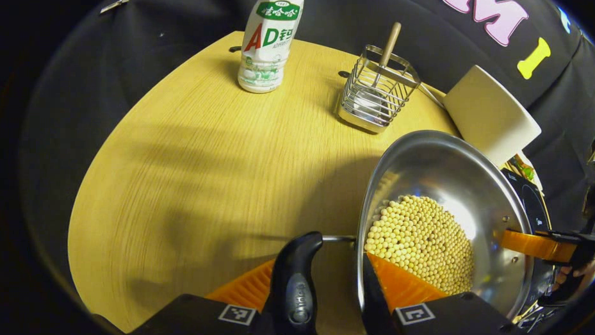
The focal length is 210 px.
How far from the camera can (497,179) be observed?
0.17m

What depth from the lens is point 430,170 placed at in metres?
0.19

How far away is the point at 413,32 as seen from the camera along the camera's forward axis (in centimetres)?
39.7

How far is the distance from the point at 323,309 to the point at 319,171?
0.15 meters

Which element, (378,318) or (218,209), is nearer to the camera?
(378,318)

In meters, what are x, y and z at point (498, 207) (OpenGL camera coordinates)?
(0.260, -0.061, -0.166)

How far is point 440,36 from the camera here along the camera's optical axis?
37.4cm

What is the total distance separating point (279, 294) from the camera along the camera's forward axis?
0.264 feet

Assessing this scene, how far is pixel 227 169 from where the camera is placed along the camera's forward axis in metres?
0.18

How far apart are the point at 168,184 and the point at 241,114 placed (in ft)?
0.40

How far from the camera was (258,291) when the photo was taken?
89 millimetres

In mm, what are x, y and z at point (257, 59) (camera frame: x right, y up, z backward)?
(-52, 142, -206)

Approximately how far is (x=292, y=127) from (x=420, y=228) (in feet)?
0.63

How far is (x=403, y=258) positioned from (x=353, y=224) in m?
0.06

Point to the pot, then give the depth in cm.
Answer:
(448, 202), 20.0 cm

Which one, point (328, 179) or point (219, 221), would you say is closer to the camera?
point (219, 221)

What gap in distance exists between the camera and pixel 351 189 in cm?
20.1

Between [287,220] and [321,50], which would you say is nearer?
[287,220]
